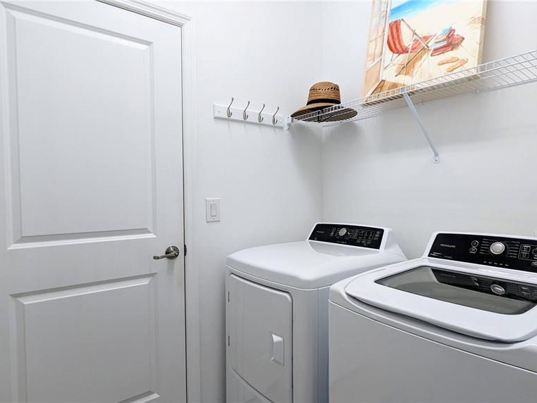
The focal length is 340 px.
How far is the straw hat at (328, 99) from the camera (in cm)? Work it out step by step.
Edge pixels: (290, 115), (357, 114)
Actual size ≈ 36.8 cm
Size in the image = √((357 − 290)² + (115 − 114)²) = 67 px
Distance = focal length × actual size / size in the image = 340 × 36.8 / 67 = 186.7 cm
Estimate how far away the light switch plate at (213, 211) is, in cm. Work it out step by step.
Edge pixels: (212, 198), (212, 222)
Actual size ≈ 13.1 cm
Size in the image = 222 − 198 = 24 px
Distance = focal length × actual size / size in the image = 340 × 13.1 / 24 = 185.6 cm
